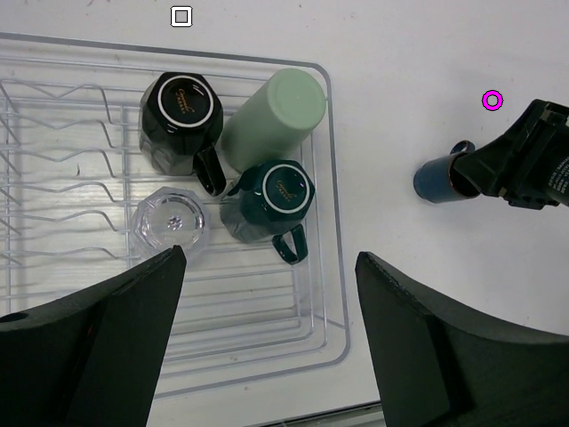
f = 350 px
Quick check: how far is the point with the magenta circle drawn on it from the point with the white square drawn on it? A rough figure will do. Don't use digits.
twenty inches
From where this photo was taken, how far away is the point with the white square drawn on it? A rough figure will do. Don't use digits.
seventeen inches
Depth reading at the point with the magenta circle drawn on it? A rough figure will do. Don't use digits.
twenty-three inches
